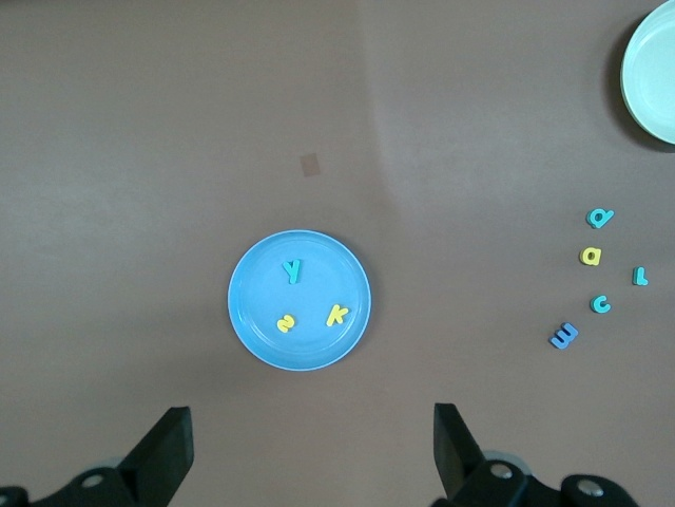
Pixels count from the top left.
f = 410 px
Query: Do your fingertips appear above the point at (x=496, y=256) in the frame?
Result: No
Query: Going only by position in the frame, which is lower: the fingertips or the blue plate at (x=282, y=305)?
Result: The fingertips
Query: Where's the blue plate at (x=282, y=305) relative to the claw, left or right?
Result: Left
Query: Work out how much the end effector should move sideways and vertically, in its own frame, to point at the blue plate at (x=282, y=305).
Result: Left 7.4 cm and down 4.3 cm
